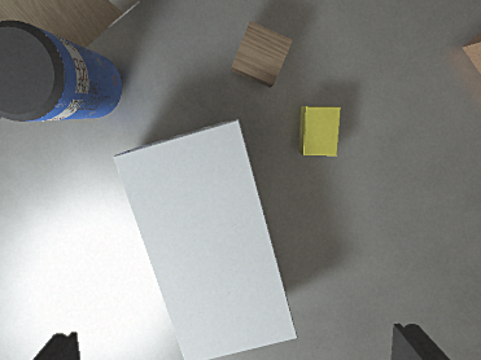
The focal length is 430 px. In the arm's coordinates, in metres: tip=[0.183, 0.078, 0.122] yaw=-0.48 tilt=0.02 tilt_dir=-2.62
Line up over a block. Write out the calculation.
Block: at (319, 130)
Spot straight below the gripper: (234, 204)
Error right in the image ~ 0.069 m
Error up in the image ~ 0.047 m
Image right, in the arm's axes = (cos(yaw), sin(yaw)) = (cos(-0.48), sin(-0.48)) = (0.887, -0.462)
Image up, in the arm's axes = (-sin(yaw), cos(yaw)) = (0.462, 0.887)
Move = error right * image right + error up * image up = 0.069 * (0.887, -0.462) + 0.047 * (0.462, 0.887) = (0.083, 0.010) m
New position = tip + move = (0.183, 0.078) + (0.083, 0.010) = (0.266, 0.088) m
Length of the move = sqrt(0.083**2 + 0.010**2) = 0.084 m
Lined up already (within 0.02 m)? 0.084 >= 0.02, so no
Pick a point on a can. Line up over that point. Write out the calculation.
Can: at (40, 75)
Spot straight below the gripper: (234, 204)
Error right in the image ~ -0.102 m
Error up in the image ~ 0.086 m
Image right, in the arm's axes = (cos(yaw), sin(yaw)) = (cos(-0.48), sin(-0.48)) = (0.887, -0.462)
Image up, in the arm's axes = (-sin(yaw), cos(yaw)) = (0.462, 0.887)
Move = error right * image right + error up * image up = -0.102 * (0.887, -0.462) + 0.086 * (0.462, 0.887) = (-0.051, 0.123) m
New position = tip + move = (0.183, 0.078) + (-0.051, 0.123) = (0.132, 0.201) m
Length of the move = sqrt((-0.051)**2 + 0.123**2) = 0.133 m
Lined up already (within 0.02 m)? 0.133 >= 0.02, so no
